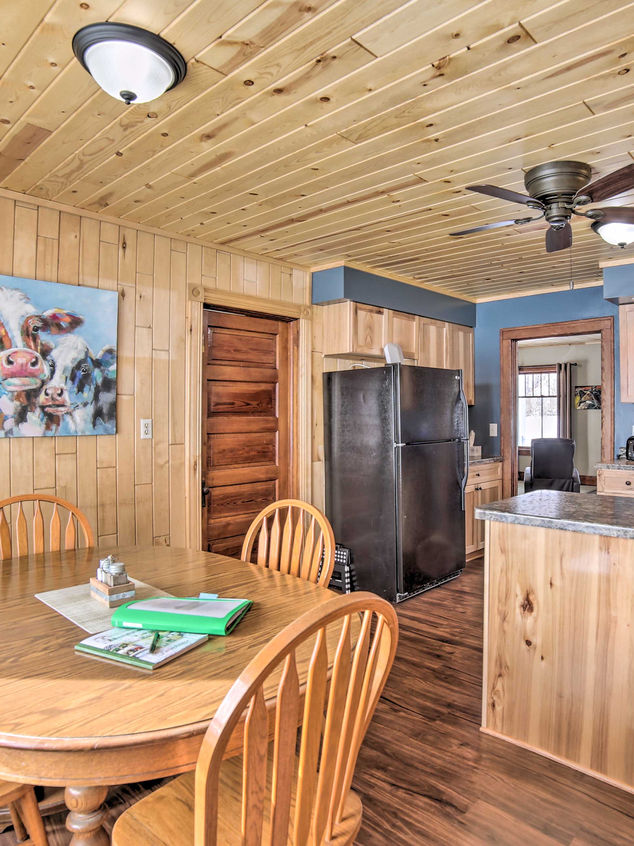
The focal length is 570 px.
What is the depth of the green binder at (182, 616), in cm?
144.8
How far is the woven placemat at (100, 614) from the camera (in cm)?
164.2
